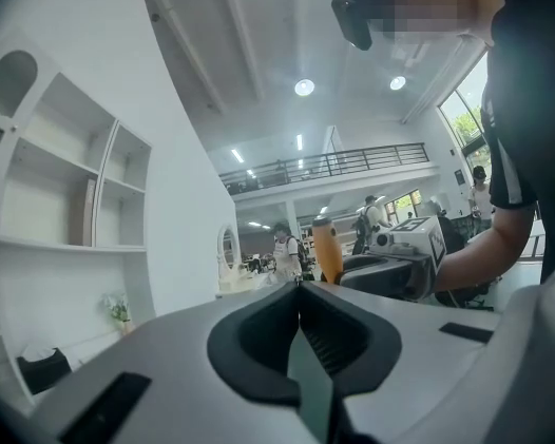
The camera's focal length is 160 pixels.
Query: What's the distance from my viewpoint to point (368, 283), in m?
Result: Close to 0.15 m.
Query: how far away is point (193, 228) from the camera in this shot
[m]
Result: Close to 1.69 m.
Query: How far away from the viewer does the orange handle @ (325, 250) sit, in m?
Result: Roughly 0.16 m.
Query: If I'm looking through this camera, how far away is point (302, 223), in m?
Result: Its depth is about 5.58 m.
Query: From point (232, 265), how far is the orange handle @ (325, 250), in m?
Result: About 2.52 m.
